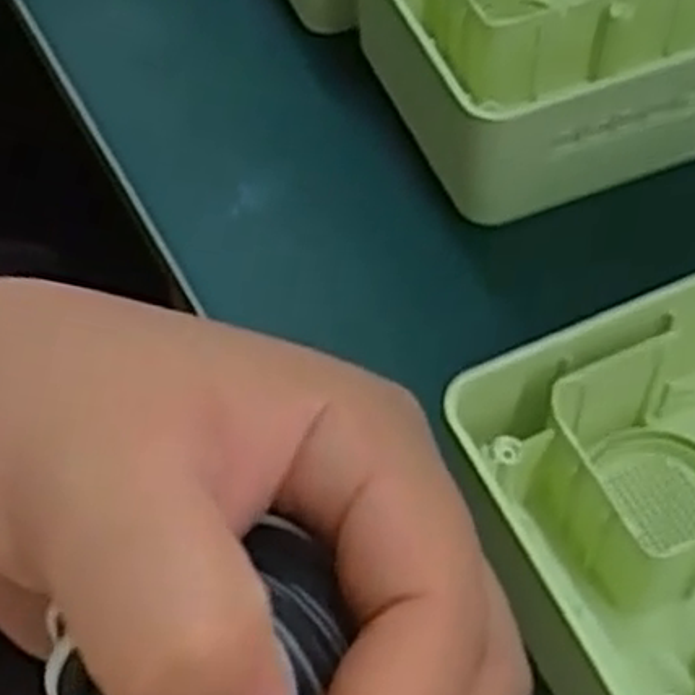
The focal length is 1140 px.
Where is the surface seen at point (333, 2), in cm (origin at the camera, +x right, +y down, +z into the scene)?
(-0.5, -11.9, 39.7)

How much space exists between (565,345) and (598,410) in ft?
0.105

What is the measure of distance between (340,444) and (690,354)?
162 millimetres

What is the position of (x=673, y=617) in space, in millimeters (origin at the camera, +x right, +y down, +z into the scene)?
(82, 68, 284)

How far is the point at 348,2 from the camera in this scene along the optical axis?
38.9 centimetres

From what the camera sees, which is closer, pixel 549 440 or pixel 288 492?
pixel 288 492

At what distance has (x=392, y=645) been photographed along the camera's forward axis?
163mm

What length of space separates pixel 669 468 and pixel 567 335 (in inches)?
2.29

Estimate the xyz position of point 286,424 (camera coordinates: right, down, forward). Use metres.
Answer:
(-0.010, 0.013, 0.186)

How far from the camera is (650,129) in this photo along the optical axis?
1.152 ft

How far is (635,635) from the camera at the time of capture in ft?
0.935

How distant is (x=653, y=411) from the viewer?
0.311m

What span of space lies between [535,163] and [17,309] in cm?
18.3

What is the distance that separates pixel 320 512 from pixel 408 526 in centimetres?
1.5

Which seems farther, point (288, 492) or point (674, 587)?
point (674, 587)

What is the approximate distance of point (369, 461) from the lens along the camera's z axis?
0.184 meters

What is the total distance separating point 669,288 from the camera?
285 millimetres

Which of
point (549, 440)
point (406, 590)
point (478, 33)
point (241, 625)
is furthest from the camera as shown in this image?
point (478, 33)

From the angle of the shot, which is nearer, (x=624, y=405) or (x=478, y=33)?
(x=624, y=405)

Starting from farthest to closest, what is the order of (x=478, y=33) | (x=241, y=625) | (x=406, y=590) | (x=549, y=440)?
(x=478, y=33) → (x=549, y=440) → (x=406, y=590) → (x=241, y=625)

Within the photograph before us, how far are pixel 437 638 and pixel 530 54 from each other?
0.254m

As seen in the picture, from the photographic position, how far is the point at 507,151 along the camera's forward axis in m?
0.332

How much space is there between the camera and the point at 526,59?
0.374m
